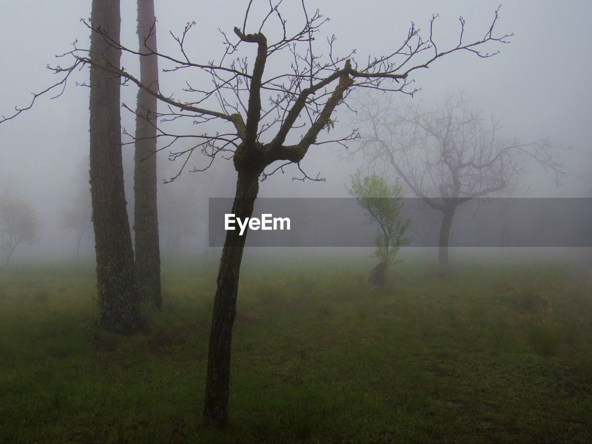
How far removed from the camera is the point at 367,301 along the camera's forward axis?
1141 centimetres

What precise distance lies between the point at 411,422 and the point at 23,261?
3665 centimetres

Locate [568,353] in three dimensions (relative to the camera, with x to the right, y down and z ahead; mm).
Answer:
(5160, 2494, 7078)

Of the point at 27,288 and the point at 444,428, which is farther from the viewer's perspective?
the point at 27,288

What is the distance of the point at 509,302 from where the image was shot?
37.3ft

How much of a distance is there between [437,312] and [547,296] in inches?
185

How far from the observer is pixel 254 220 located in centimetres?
635

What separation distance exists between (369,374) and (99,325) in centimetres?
481

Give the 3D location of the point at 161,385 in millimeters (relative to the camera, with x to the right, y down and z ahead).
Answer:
(-1753, 2138, 5055)

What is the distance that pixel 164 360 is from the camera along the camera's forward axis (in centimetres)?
612

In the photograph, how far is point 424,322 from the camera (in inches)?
356

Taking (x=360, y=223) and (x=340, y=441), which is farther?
(x=360, y=223)

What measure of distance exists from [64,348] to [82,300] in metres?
5.01

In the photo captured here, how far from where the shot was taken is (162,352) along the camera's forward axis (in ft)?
21.3

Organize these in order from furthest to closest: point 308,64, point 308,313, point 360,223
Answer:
point 360,223 → point 308,313 → point 308,64

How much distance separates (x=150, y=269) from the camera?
878 centimetres

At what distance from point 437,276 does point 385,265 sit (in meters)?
4.37

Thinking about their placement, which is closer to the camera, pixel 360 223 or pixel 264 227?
pixel 264 227

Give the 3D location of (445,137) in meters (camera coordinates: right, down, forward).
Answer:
(7.37, -4.14, 18.54)

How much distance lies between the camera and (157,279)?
887 centimetres

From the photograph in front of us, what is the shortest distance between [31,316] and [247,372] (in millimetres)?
5141

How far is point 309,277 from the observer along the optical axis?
45.7 ft

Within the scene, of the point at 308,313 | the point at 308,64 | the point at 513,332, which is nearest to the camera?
the point at 308,64
